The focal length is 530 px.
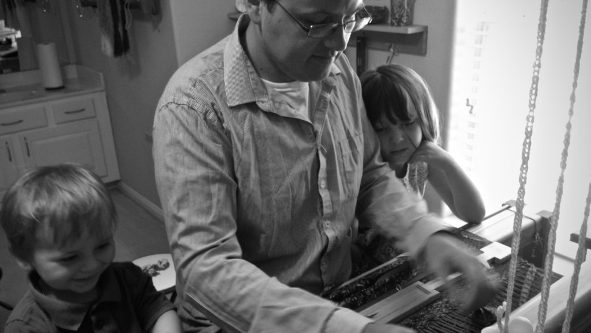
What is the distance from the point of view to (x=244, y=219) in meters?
1.02

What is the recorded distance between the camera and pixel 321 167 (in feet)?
3.59

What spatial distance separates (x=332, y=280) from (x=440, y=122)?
3.66ft

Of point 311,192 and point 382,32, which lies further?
point 382,32

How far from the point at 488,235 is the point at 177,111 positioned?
779mm

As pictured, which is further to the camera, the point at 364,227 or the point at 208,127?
the point at 364,227

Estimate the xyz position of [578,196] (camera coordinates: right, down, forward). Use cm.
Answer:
(99, 10, 187)

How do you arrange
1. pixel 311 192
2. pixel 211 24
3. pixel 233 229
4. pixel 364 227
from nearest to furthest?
pixel 233 229, pixel 311 192, pixel 364 227, pixel 211 24

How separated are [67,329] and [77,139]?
117 inches

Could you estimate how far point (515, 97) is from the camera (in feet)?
6.64

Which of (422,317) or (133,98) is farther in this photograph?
(133,98)

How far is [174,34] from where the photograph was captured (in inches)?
107

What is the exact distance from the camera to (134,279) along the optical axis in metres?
1.20

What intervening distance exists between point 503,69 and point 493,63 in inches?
2.2

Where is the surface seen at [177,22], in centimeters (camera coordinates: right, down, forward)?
(-60, -73, 272)

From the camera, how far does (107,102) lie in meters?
3.82

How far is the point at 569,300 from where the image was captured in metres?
0.66

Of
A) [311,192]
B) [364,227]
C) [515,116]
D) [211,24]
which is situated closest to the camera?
[311,192]

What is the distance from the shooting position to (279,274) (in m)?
1.10

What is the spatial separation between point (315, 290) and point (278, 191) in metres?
0.27

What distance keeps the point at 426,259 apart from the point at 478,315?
14 centimetres

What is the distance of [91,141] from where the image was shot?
3.85 meters

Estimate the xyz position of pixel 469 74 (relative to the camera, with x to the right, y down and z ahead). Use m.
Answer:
(0.71, -0.37, 2.17)
